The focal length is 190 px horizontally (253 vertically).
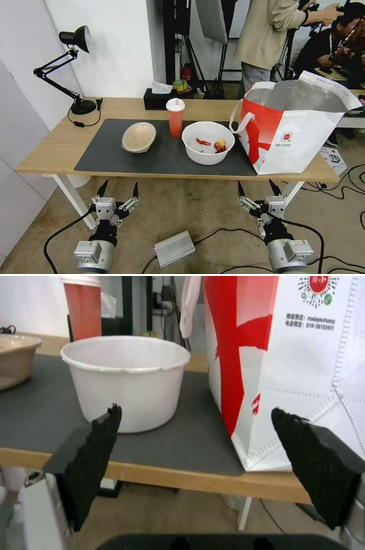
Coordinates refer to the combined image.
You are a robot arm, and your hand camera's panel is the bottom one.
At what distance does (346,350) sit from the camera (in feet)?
0.695

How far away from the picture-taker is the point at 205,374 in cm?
64.3

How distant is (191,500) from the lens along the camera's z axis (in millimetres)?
1264

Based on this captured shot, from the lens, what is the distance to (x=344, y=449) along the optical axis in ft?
0.264

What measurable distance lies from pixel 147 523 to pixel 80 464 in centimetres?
115.2

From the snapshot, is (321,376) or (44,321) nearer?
(321,376)

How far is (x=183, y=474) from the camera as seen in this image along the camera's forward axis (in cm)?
27.0

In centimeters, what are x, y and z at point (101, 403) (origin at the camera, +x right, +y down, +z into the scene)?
(-12.8, -1.0, 28.8)

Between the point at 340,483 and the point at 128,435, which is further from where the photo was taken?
the point at 128,435

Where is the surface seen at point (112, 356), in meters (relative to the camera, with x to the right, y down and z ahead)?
(-0.169, -0.101, 0.443)

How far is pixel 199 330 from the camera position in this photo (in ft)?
9.213

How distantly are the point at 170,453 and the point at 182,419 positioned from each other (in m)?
0.106

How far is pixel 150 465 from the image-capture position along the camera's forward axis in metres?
0.273

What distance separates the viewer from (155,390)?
0.991 feet

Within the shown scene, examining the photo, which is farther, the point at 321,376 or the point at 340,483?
the point at 321,376

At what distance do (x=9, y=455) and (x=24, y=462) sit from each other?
25 mm

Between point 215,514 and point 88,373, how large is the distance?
3.745 feet

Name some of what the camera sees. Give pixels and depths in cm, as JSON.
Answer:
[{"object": "takeout bag", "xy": [289, 360], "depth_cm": 21.5}, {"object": "white plastic bowl", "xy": [125, 381], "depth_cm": 27.2}]
